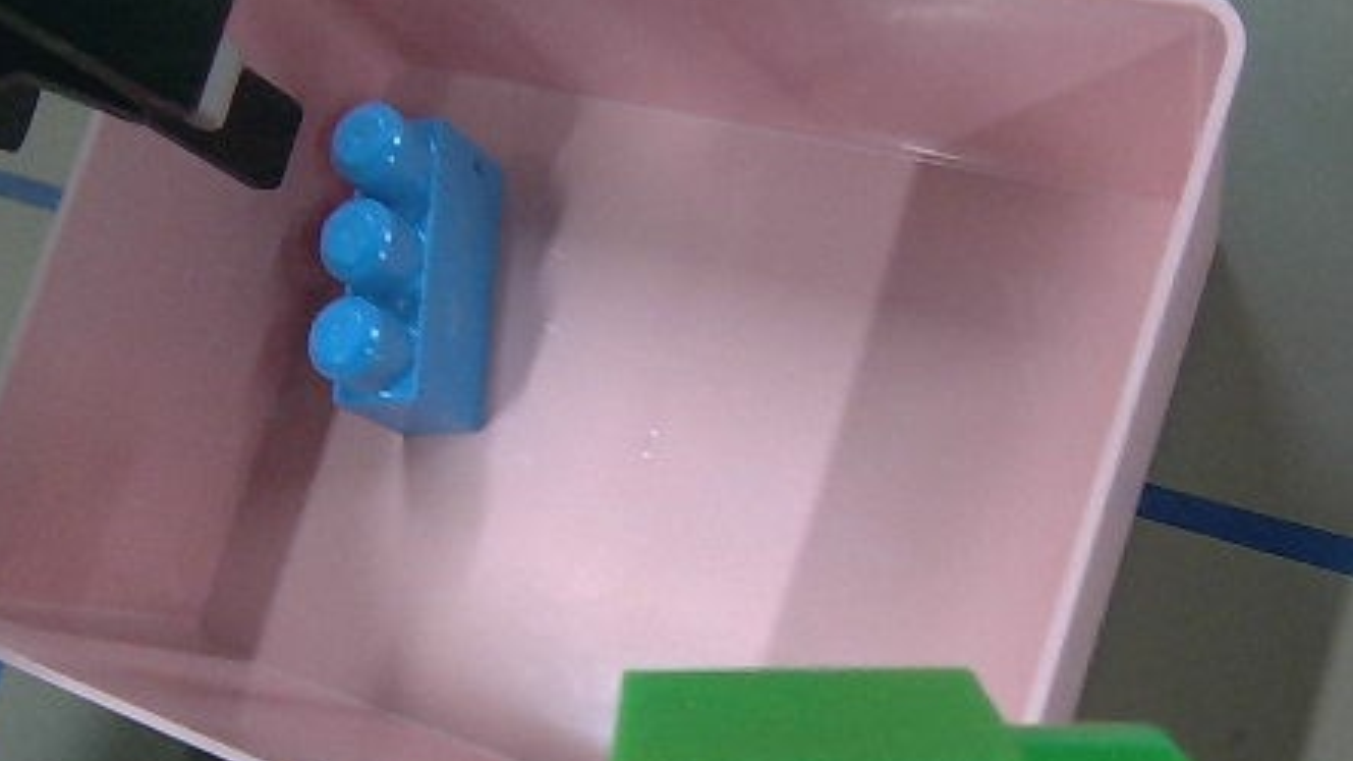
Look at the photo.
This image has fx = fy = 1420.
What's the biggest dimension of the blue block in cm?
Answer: 9.8
